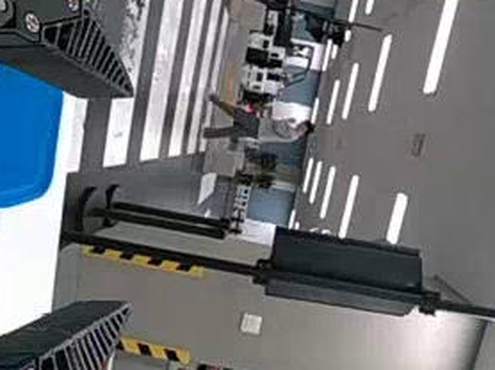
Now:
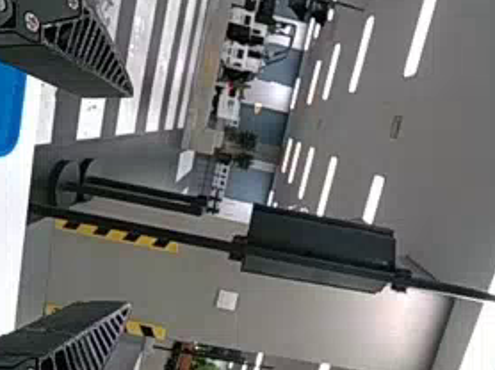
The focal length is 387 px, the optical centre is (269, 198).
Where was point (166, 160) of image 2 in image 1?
[188, 184]
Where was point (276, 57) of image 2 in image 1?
[295, 79]
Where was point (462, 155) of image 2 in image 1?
[487, 172]
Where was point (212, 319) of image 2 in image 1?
[236, 342]
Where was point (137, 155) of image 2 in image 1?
[161, 180]
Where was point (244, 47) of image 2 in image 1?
[263, 70]
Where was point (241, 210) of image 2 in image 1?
[263, 232]
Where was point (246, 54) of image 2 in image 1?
[265, 77]
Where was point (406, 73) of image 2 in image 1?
[426, 90]
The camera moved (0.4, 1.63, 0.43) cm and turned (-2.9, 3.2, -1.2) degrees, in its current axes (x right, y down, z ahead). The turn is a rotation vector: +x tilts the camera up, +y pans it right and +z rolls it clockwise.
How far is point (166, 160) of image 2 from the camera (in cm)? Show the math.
In image 1: (188, 184)
Lens distortion: small
Corrected for the turn = (188, 184) rotated by (2.9, -3.2, 1.2) degrees = (165, 162)
Shift in y = 162 − 160 = 2 px, too small to triangulate
Depth ≈ 496.2 cm
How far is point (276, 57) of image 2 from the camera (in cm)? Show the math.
In image 1: (295, 79)
Lens distortion: small
Corrected for the turn = (295, 79) rotated by (2.9, -3.2, 1.2) degrees = (276, 58)
Shift in y = 58 − 57 = 1 px, too small to triangulate
Depth ≈ 799.1 cm
